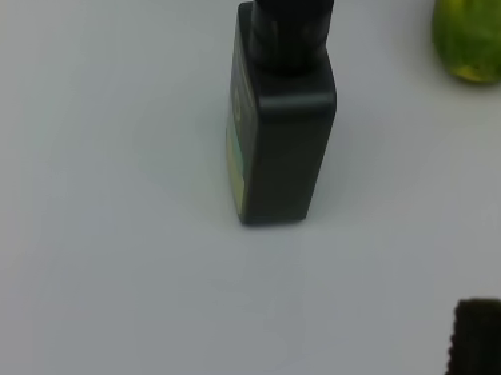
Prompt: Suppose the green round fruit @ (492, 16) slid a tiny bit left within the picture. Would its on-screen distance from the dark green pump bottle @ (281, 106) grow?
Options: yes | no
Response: no

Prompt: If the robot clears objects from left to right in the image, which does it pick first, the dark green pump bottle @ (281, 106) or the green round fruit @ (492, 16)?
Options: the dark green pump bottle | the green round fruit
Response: the dark green pump bottle

